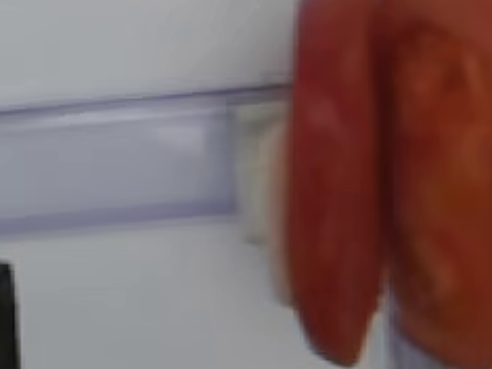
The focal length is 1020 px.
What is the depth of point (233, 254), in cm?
26.8
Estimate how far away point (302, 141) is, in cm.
19.8
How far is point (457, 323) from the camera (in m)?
0.218
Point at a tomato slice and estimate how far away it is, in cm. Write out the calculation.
Location: (331, 216)
Edge pixels: (287, 166), (379, 166)
Apparent span = 379 - 287 = 92 px
Real span: about 1.8 cm
Depth = focal length * real span / apparent span = 1020 * 1.8 / 92 = 20.0 cm
